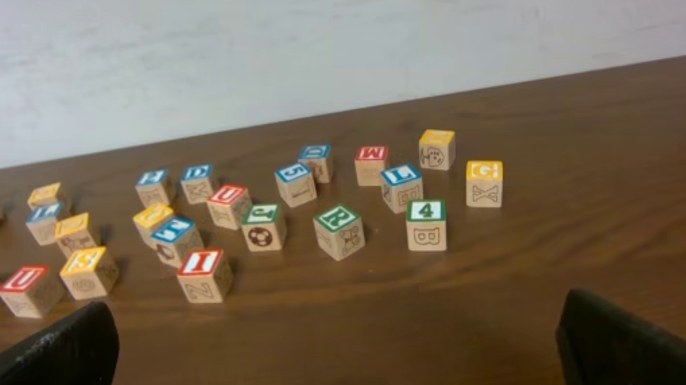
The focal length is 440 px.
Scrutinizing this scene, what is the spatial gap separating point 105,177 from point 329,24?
13.84 inches

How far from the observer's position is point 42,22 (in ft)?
1.728

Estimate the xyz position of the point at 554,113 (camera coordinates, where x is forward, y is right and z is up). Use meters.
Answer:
(0.516, 0.248, 0.093)

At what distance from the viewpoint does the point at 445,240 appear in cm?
34.9

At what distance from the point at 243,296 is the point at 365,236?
0.115 metres

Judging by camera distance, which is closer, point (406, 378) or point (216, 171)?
point (406, 378)

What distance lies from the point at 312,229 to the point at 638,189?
0.937ft

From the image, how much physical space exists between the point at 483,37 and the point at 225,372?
50.4 centimetres

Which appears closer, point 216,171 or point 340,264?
point 340,264

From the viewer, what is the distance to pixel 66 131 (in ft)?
1.994

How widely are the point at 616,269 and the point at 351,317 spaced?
189mm

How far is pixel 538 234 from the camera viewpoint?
1.156ft

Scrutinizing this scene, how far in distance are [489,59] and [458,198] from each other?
0.905 feet

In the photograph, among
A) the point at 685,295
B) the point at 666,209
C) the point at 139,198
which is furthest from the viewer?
the point at 139,198

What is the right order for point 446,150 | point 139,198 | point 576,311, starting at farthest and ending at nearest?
point 139,198 → point 446,150 → point 576,311

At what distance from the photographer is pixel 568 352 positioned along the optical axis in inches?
3.73

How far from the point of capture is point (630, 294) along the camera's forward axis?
29.4 cm

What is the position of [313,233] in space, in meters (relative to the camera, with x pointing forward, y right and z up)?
(0.395, -0.027, -0.037)

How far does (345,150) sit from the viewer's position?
51.9 cm

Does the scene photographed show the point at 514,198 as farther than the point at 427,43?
No

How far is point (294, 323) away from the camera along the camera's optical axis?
0.314m

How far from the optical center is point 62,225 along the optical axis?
0.412 meters

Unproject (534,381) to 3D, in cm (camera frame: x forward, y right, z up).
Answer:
(25.4, 10.9, -10.8)
